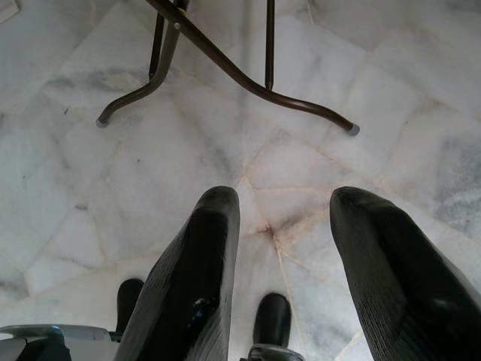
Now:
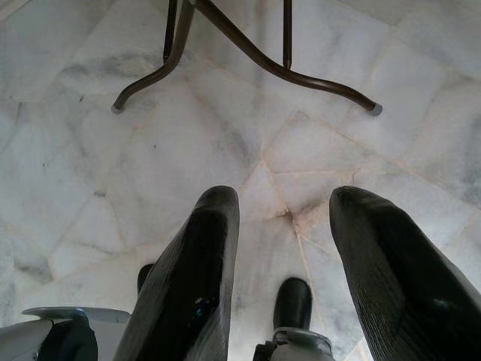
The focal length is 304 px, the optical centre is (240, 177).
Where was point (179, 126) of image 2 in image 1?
[163, 141]
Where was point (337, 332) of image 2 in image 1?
[315, 348]
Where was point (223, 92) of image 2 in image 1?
[208, 109]
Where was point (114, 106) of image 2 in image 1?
[99, 120]
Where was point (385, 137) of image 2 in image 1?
[362, 156]
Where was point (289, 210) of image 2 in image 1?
[270, 226]
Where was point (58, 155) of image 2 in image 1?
[39, 167]
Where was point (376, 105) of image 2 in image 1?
[353, 126]
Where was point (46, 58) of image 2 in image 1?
[31, 70]
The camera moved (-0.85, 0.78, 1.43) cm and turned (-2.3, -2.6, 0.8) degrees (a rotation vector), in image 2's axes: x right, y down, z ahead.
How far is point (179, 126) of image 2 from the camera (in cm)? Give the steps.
Same point in image 1: (163, 141)
Lens distortion: small
Corrected for the turn = (163, 141) rotated by (2.3, 2.6, -0.8) degrees = (177, 130)
Shift in y = 130 − 126 = 4 px, too small to triangulate
Depth by eye ≈ 76.6 cm
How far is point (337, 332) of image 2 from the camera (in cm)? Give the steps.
Same point in image 1: (315, 348)
Lens distortion: small
Corrected for the turn = (315, 348) rotated by (2.3, 2.6, -0.8) degrees = (330, 333)
Shift in x = 330 − 337 = -7 px, too small to triangulate
Depth by eye ≈ 59.8 cm
